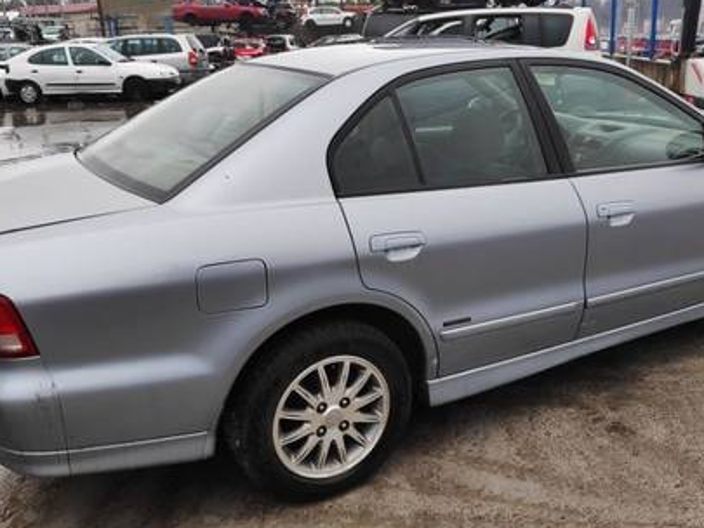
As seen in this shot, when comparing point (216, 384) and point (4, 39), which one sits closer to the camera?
point (216, 384)

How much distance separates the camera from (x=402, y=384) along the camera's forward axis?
109 inches

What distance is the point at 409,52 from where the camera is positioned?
9.87ft

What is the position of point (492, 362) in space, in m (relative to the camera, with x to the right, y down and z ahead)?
(0.55, 0.38, 2.97)

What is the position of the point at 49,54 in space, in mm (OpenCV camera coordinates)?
(-6846, -4760, 17755)

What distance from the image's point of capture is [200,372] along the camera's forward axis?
7.78 feet

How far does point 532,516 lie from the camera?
102 inches

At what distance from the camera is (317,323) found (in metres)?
2.56

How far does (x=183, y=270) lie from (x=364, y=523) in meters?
1.06

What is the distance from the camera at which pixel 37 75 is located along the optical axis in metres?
17.7

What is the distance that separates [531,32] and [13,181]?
8.20m

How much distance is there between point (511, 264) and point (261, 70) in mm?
1320

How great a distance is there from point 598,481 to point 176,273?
1.67 m

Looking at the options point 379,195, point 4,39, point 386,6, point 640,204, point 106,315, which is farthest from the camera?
point 4,39

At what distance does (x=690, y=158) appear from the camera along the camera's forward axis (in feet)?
11.2

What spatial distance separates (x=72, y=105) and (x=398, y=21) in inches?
357

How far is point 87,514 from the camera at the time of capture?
275 cm

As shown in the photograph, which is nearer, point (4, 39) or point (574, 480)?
point (574, 480)

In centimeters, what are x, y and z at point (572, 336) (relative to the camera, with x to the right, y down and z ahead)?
(91, 30, 314)

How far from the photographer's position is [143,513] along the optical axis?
2.74m

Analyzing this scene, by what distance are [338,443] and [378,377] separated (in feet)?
0.88

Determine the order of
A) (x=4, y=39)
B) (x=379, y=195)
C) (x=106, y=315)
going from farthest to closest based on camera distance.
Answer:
(x=4, y=39) → (x=379, y=195) → (x=106, y=315)

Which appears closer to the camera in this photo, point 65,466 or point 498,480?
point 65,466
